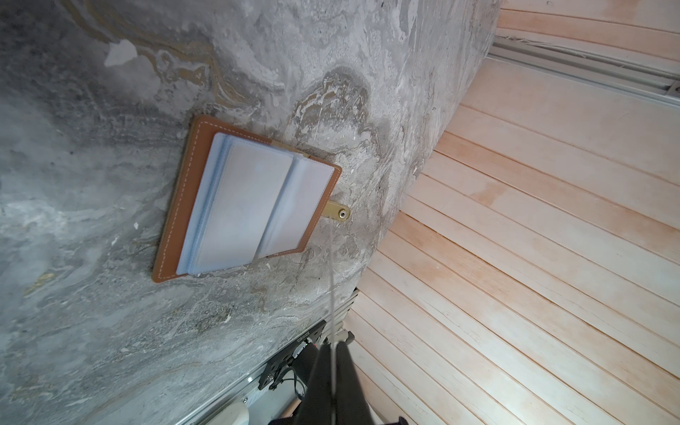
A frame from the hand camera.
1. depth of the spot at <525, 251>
59.5 cm
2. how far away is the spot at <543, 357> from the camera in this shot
58.4 cm
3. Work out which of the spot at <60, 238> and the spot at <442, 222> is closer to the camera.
the spot at <60, 238>
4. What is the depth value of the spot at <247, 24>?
12.6 cm
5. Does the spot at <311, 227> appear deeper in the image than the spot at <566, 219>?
no
